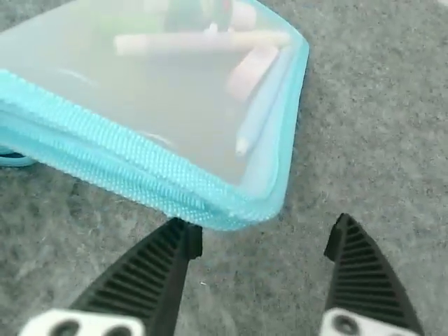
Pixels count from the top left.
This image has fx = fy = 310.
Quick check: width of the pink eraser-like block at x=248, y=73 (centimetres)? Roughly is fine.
about 2 centimetres
